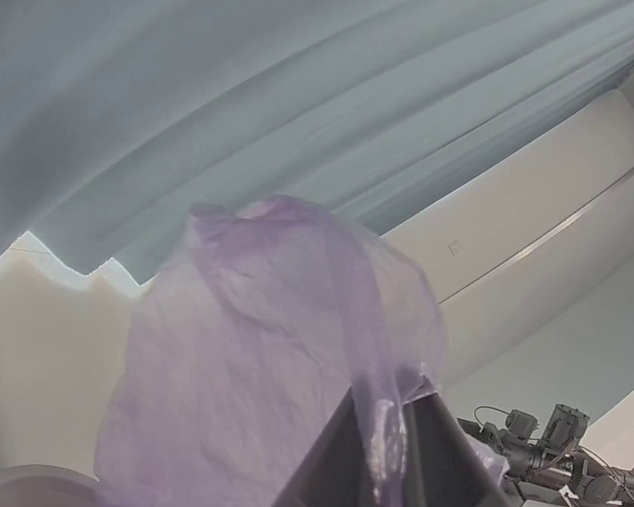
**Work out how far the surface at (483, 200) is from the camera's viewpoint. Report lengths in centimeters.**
The camera is 199.2cm from the surface at (483, 200).

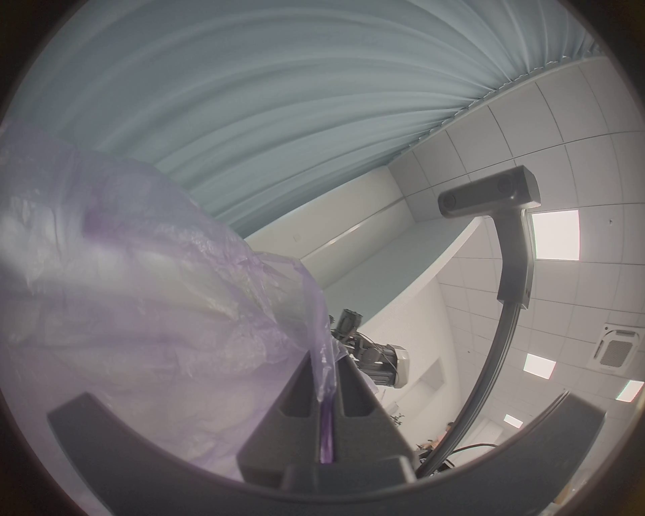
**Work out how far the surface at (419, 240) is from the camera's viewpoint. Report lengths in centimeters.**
The camera is 193.5cm from the surface at (419, 240).

